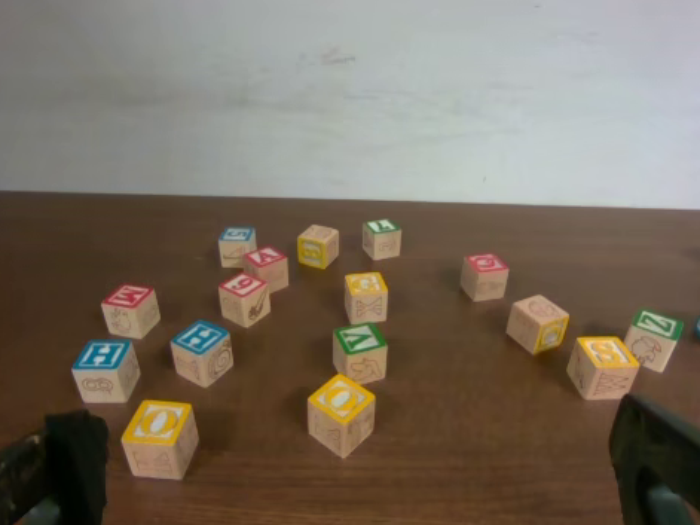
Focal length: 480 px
Query: Is the surface at column 407, row 366 less than 15 centimeters out from the lens?
Result: no
Query: Is the surface at column 461, row 458 less than 12 centimeters from the camera?
Result: no
Query: Judge whether the surface at column 103, row 296 lies more than 20 centimeters away from the camera.
Result: yes
Query: Can you tell how far the surface at column 433, row 316 is from the camera? Reply in plain English.
Result: The depth of the surface at column 433, row 316 is 42.0 centimeters.
Query: Camera-to-surface at column 11, row 402 range? Reply in plain English.
Result: The camera sees the surface at column 11, row 402 at a depth of 32.7 centimeters.
Query: What's the straight distance from the surface at column 11, row 402 over to the surface at column 103, row 296? Reply in plain English.
Result: The distance from the surface at column 11, row 402 to the surface at column 103, row 296 is 13.0 centimeters.
Query: How much distance lies between the surface at column 433, row 316 and the surface at column 461, row 458, point to point? Reply in plain English.
Result: From the surface at column 433, row 316 to the surface at column 461, row 458 it is 14.7 centimeters.
